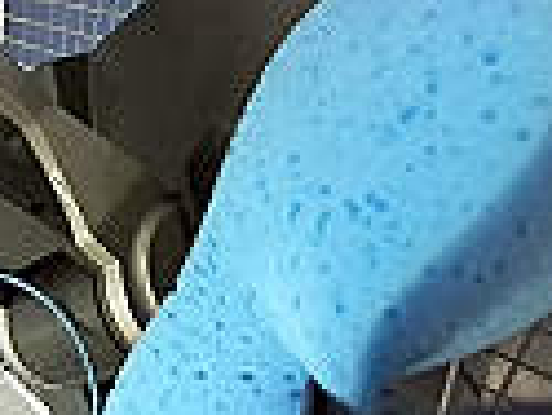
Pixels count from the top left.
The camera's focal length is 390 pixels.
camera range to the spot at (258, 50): 11 inches
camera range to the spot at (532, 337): 18 inches
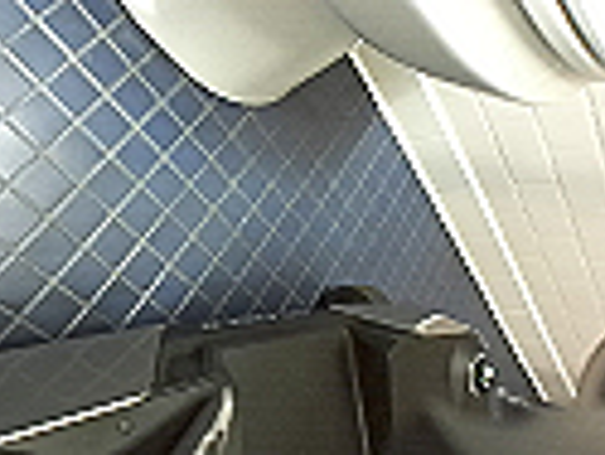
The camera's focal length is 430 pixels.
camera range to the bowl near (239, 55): 22 inches
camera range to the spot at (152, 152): 22 inches
